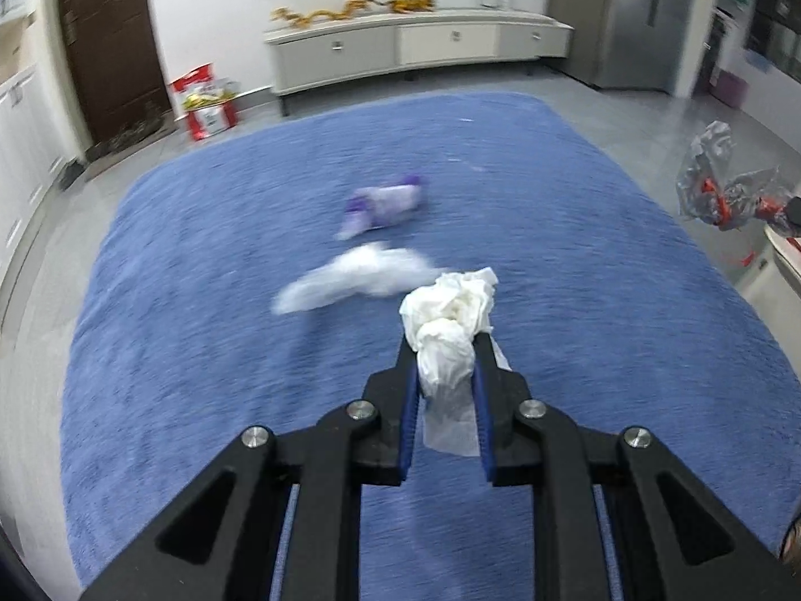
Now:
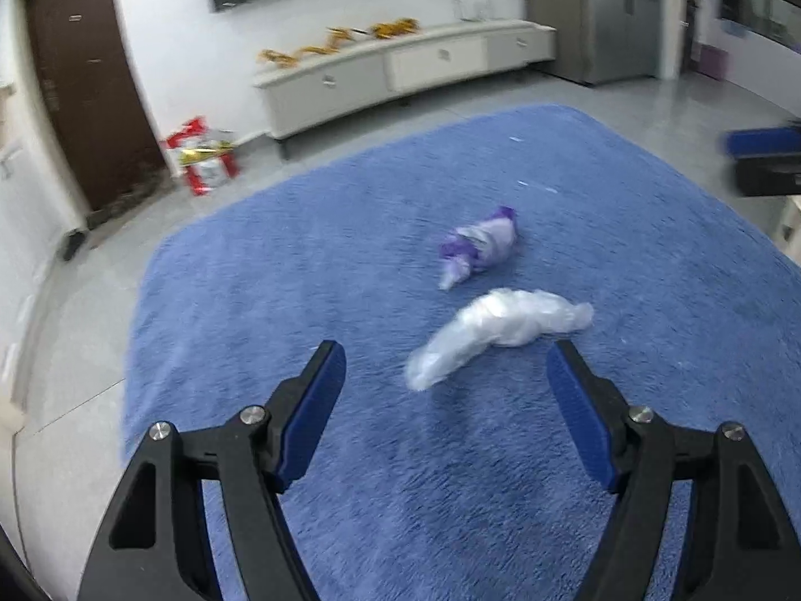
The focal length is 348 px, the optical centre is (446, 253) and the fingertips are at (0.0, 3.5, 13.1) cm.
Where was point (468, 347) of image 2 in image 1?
[334, 290]
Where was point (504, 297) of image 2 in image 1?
[372, 250]
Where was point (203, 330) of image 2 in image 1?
[153, 251]
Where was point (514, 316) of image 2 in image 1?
[379, 269]
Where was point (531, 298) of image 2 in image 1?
[398, 255]
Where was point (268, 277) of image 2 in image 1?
[213, 213]
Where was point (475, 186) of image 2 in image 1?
[409, 155]
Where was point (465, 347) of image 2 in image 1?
[331, 289]
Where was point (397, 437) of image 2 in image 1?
[265, 354]
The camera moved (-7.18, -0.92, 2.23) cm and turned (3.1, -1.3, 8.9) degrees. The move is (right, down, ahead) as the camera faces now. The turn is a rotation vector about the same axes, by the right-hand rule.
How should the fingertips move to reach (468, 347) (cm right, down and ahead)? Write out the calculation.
Same point in image 1: (334, 290)
Lens distortion: small
Corrected for the turn = (334, 290) rotated by (-3.1, 1.3, -8.9) degrees = (350, 325)
Disparity in x = 350 - 468 = -118 px
Pixels from centre = 350 - 446 = -96 px
Depth = (focal length * move right - pixels from centre * move ahead) / disparity = (348 * (-7.18) - (-96) * 2.23) / (-118) = (-2498.64 - (-214.08)) / (-118) = -2284.56 / (-118) = 19.4 cm
Right of the camera: about 1.2 cm
Down from the camera: about 5.4 cm
Offset = (right, down, depth) - fingertips = (1.2, 5.4, 19.4) - (0.0, 3.5, 13.1) = (1.2, 1.9, 6.3) cm
Between the fingers? no
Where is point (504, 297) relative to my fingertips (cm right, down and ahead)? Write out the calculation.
Same point in image 1: (372, 250)
Lens distortion: small
Corrected for the turn = (372, 250) rotated by (-3.1, 1.3, -8.9) degrees = (382, 280)
Disparity in x = 382 - 504 = -122 px
Pixels from centre = 382 - 446 = -64 px
Depth = (focal length * move right - pixels from centre * move ahead) / disparity = (348 * (-7.18) - (-64) * 2.23) / (-122) = (-2498.64 - (-142.72)) / (-122) = -2355.92 / (-122) = 19.3 cm
Right of the camera = (x - centre x) * depth / focal length = (504 - 446) * 19.3 / 348 = 3.2 cm
Down from the camera = (y - centre y) * depth / focal length = (297 - 253) * 19.3 / 348 = 2.4 cm
Offset = (right, down, depth) - fingertips = (3.2, 2.4, 19.3) - (0.0, 3.5, 13.1) = (3.2, -1.1, 6.2) cm
Between the fingers? no
